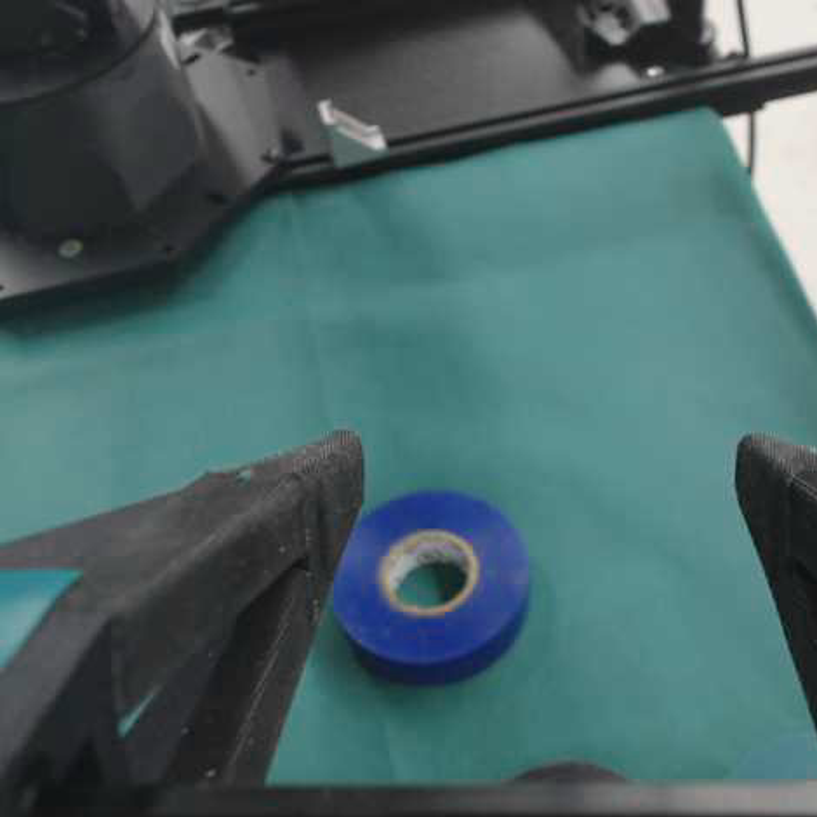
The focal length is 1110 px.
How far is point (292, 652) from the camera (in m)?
0.140
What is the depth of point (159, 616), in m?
0.097
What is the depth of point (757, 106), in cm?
64.7
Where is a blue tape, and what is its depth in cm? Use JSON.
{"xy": [407, 644], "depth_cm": 39.8}
